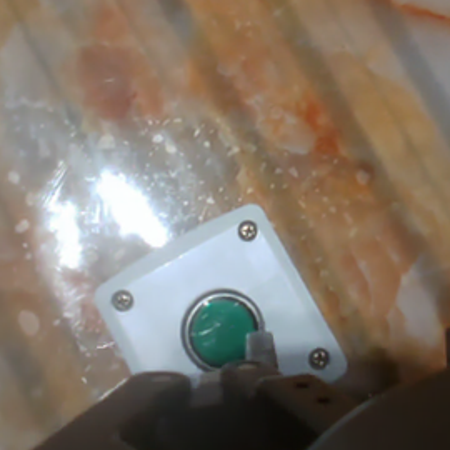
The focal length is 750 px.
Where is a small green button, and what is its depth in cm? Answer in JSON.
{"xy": [220, 320], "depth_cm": 26.0}
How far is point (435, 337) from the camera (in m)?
0.351
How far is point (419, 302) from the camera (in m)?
0.352
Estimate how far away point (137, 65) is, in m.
0.358
